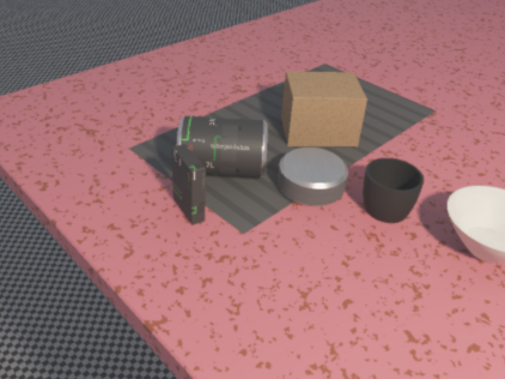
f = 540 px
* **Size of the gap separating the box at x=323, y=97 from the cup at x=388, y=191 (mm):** 102
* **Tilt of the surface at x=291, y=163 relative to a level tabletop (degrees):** 1
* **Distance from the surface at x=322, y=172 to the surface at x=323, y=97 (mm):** 118
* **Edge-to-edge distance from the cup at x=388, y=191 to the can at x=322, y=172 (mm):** 21
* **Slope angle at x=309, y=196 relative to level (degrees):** 90
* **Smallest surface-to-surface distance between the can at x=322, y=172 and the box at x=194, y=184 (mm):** 107
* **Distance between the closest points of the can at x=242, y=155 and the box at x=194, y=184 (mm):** 21
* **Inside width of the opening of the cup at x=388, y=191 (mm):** 60
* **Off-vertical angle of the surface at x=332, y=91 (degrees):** 89
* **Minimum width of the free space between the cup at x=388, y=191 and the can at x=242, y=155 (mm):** 118
